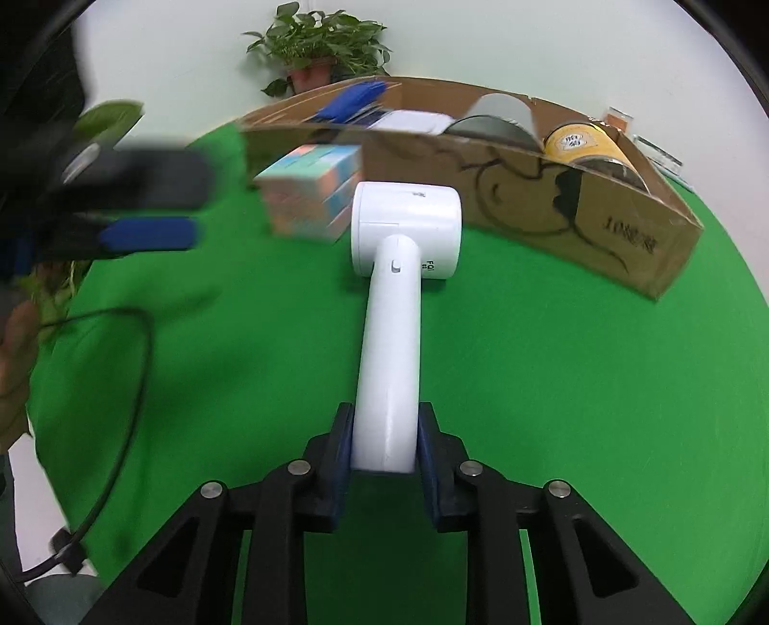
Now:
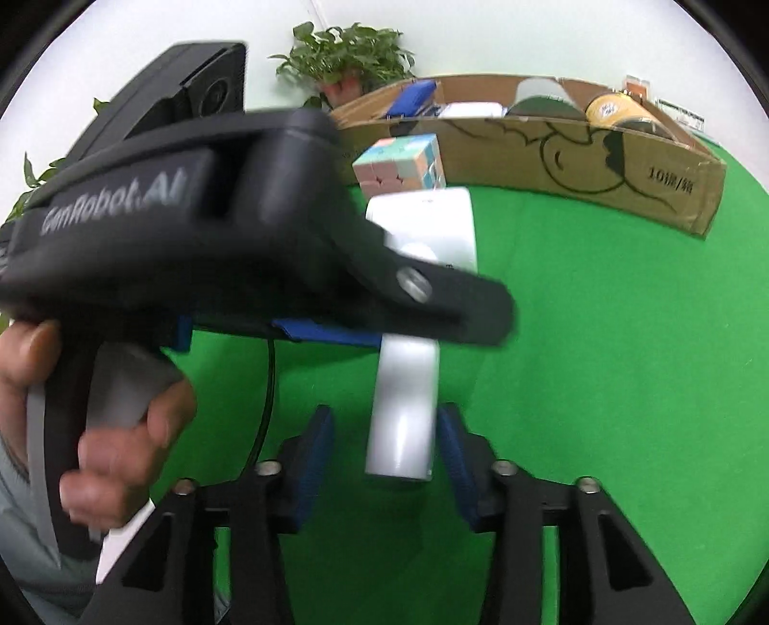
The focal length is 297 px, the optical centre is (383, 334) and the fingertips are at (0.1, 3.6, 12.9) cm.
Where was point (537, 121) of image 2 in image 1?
[478, 145]
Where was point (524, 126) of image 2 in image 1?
[461, 148]
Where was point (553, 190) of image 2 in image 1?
[484, 225]
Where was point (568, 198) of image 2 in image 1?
[500, 236]
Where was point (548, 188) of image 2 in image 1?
[478, 222]
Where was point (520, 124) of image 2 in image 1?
[458, 146]
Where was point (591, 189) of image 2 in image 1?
[530, 230]
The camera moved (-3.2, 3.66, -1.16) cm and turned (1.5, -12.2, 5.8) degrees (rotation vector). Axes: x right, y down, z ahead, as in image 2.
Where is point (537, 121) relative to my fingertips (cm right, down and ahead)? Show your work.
In image 1: (478, 145)
Lens distortion: too large to triangulate
Estimated depth ≈ 15.0 cm
Right of the camera ≈ 11.0 cm
Down from the camera ≈ -15.3 cm
From the fingertips = (right, down, depth) − fingertips = (11.0, -15.3, 15.0) − (0.1, 3.6, 12.9) = (10.9, -18.9, 2.1) cm
Between the fingers? no
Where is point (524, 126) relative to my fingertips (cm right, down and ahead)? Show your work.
In image 1: (461, 148)
Lens distortion: too large to triangulate
Estimated depth ≈ 15.9 cm
Right of the camera ≈ 10.3 cm
Down from the camera ≈ -15.2 cm
From the fingertips = (right, down, depth) − fingertips = (10.3, -15.2, 15.9) − (0.1, 3.6, 12.9) = (10.2, -18.8, 3.0) cm
Between the fingers? no
